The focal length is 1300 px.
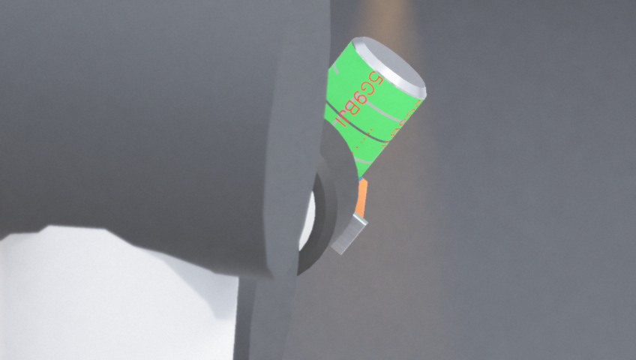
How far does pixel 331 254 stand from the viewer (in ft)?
7.693

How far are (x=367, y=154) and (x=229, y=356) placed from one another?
369 millimetres

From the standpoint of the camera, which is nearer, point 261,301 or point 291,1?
point 291,1

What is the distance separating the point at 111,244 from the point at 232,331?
5.3 cm

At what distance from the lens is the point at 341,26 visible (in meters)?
3.078

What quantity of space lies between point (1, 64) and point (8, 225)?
0.046m

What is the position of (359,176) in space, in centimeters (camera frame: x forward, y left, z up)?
(75.2, -2.4, 0.2)

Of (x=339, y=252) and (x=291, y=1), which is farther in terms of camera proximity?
(x=339, y=252)

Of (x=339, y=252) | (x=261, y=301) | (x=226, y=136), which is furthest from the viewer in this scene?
(x=339, y=252)

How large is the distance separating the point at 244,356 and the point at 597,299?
1.884 metres

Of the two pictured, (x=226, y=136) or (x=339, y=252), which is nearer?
(x=226, y=136)

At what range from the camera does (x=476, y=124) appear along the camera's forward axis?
2.730 meters

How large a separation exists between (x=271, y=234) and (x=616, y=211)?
7.279 ft

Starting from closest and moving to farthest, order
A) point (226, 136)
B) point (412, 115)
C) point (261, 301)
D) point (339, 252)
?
point (226, 136), point (261, 301), point (339, 252), point (412, 115)

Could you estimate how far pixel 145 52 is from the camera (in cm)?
32.2

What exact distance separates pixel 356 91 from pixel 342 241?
94 mm

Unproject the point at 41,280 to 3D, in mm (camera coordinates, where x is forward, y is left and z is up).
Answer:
(350, 74, -27)

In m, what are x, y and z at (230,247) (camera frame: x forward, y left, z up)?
(0.336, 0.023, -0.017)

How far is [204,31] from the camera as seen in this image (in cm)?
32.2

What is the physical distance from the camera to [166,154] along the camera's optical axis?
322 millimetres

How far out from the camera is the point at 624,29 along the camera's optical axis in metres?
3.104

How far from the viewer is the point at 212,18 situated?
0.324 metres

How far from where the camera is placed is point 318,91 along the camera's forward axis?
386 millimetres
